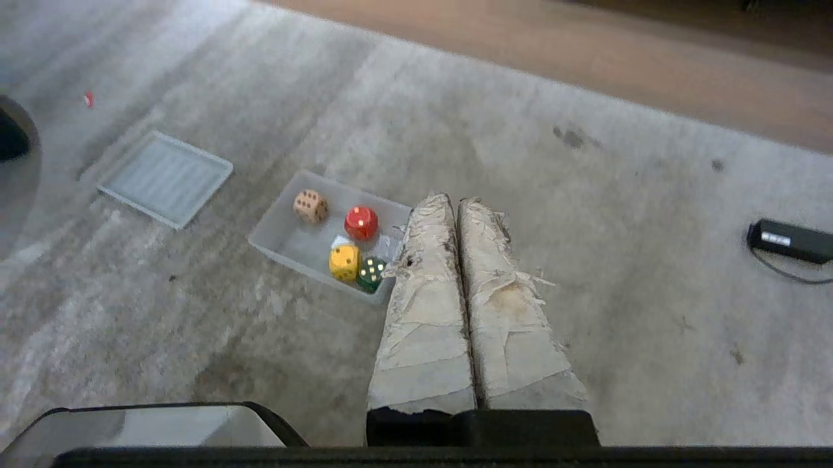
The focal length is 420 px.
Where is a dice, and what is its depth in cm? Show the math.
Location: (310, 208)
Edge pixels: (298, 194), (325, 218)
Apparent size = sqrt((325 - 298)^2 + (218 - 194)^2) = 36 px
Real size: about 6.9 cm
Distance from the camera = focal length * real size / apparent size = 420 * 6.9 / 36 = 80.5 cm
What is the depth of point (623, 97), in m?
0.944
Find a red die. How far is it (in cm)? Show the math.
Location: (362, 220)
Edge pixels: (361, 206), (361, 240)
Apparent size = 240 - 206 = 34 px
Real size: about 6.4 cm
Distance from the camera = focal length * real size / apparent size = 420 * 6.4 / 34 = 79.1 cm
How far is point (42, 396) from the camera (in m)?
0.725
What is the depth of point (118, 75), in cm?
115.0
